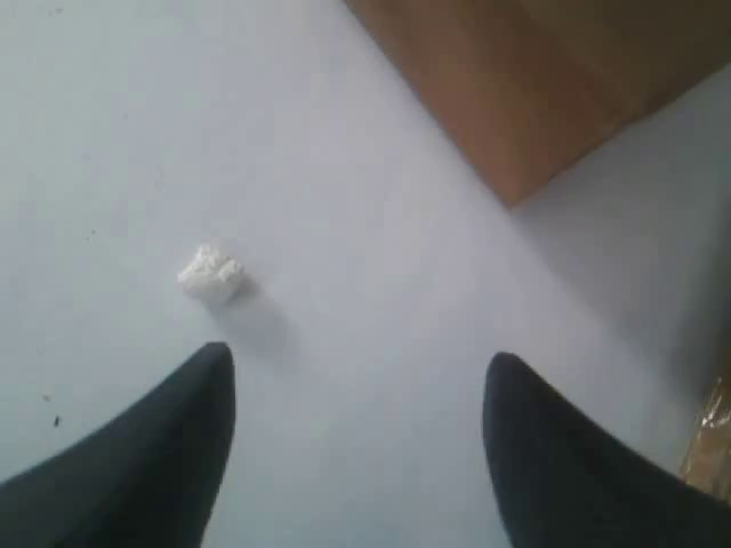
the spot at (x=105, y=18)-the spot at (x=627, y=492) closer to camera ... The spot at (x=627, y=492).
estimated depth of the spot at (x=143, y=308) ... 191 mm.
range the spot at (x=350, y=378) to the spot at (x=493, y=43) ... 116 mm.
measured distance the spot at (x=105, y=18) to the spot at (x=143, y=308) ... 107 mm.
the spot at (x=546, y=138) camera distance ... 158 mm.
closer to viewer the spot at (x=493, y=43) vs the spot at (x=350, y=378) ... The spot at (x=493, y=43).
the spot at (x=407, y=290) z distance from camera ... 202 mm.
